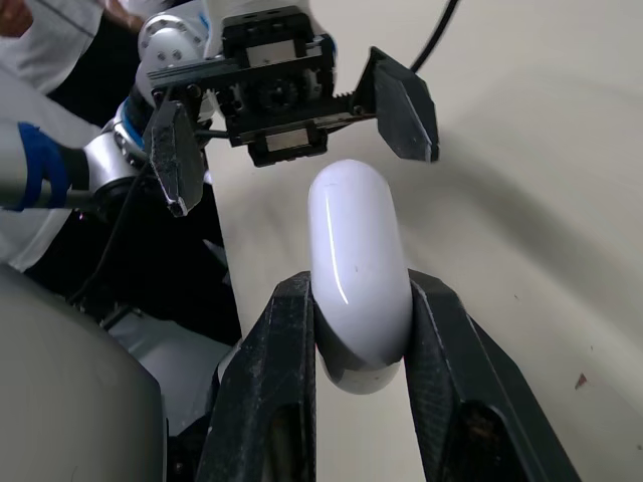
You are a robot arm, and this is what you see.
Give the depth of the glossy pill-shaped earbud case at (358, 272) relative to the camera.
About 7.5 cm

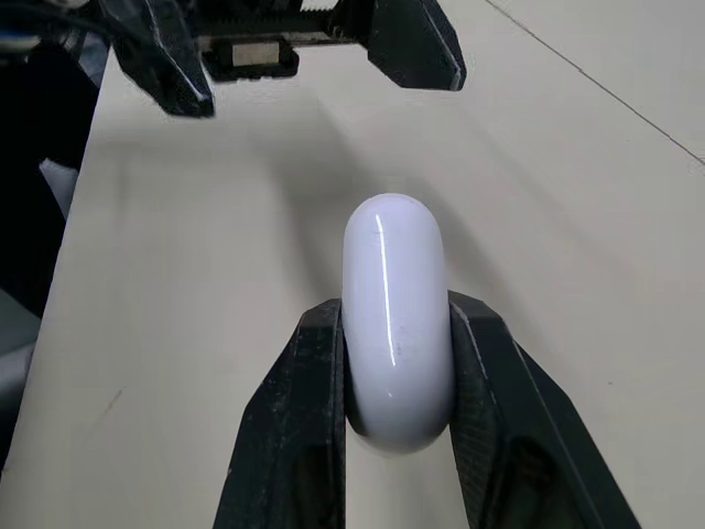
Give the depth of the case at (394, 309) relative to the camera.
About 7.6 cm

